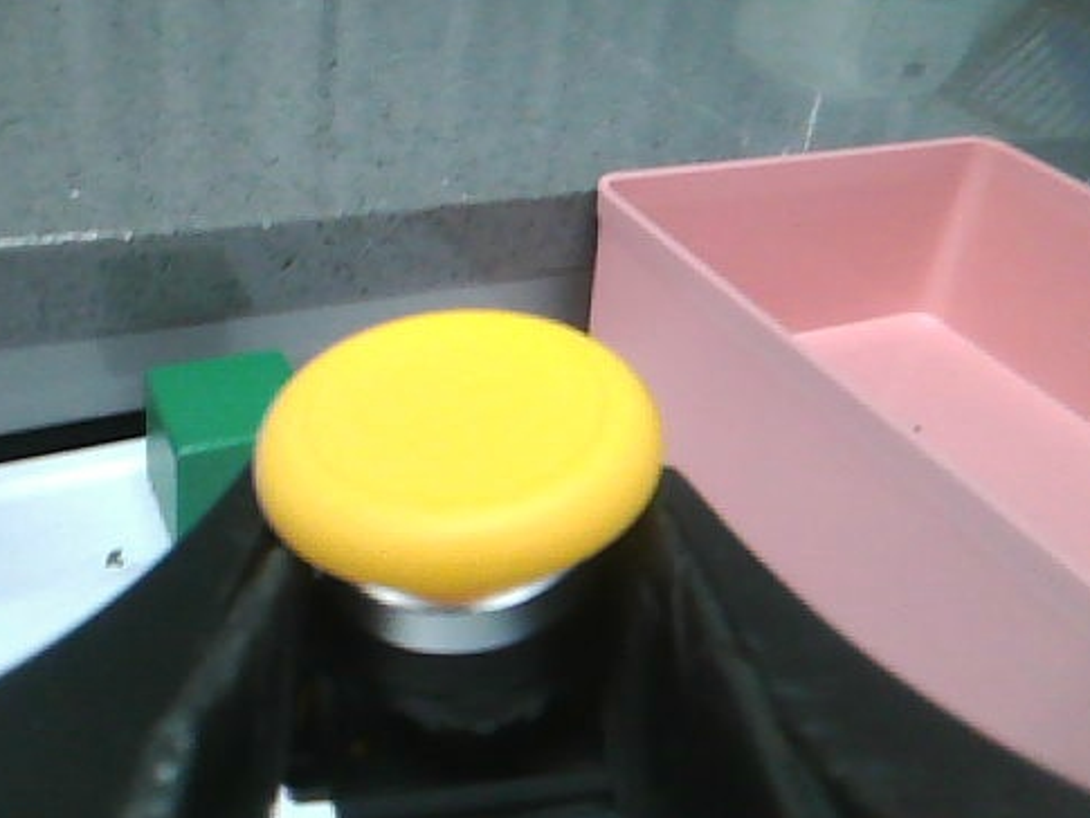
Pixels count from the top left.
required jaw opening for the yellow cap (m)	0.039
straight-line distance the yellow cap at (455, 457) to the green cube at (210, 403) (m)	0.284
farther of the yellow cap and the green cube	green cube
